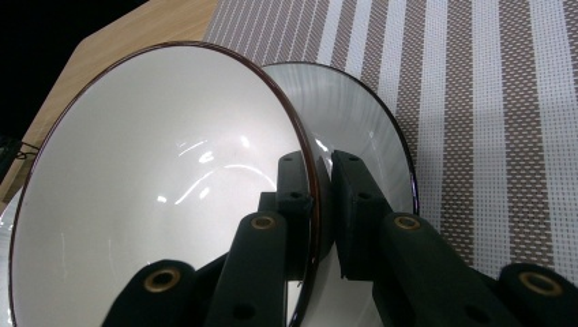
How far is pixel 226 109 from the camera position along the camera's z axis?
160mm

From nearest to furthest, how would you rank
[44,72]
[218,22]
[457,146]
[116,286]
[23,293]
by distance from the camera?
[457,146], [23,293], [116,286], [218,22], [44,72]

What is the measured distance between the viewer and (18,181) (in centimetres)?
44.4

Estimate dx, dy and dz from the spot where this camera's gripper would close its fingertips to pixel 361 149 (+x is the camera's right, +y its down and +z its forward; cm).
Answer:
(2.5, -1.3, 2.6)

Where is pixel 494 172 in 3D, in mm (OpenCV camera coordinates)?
(82, 4, 118)

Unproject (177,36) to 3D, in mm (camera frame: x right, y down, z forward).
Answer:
(-132, -152, 352)

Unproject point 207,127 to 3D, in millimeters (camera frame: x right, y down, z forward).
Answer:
(-47, -21, 173)

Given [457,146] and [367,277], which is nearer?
[367,277]

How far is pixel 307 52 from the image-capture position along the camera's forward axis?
0.687 feet

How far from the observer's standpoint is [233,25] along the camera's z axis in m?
0.285

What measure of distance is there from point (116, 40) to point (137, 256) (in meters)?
0.440

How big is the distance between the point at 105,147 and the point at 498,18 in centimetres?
22.2

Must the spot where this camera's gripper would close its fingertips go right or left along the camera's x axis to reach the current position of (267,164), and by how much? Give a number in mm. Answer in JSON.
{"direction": "left", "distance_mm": 20}

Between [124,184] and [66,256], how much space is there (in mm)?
50

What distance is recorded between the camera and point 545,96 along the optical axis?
4.69 inches

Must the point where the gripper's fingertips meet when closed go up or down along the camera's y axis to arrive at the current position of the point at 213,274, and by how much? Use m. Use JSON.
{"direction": "down", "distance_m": 0.019}

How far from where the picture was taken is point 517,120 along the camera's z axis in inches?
4.77

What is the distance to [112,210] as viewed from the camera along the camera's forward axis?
18.2 centimetres

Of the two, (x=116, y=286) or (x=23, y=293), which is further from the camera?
(x=116, y=286)

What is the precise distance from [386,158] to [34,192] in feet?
0.622

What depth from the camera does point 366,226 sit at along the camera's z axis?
7.6cm

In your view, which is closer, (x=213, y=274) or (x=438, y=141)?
(x=213, y=274)

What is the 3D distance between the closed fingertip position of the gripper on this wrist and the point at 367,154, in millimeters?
31

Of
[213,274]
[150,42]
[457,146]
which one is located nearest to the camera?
[213,274]

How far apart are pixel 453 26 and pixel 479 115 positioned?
5.7 cm

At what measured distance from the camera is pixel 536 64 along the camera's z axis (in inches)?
4.96

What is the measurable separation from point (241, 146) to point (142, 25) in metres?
0.385
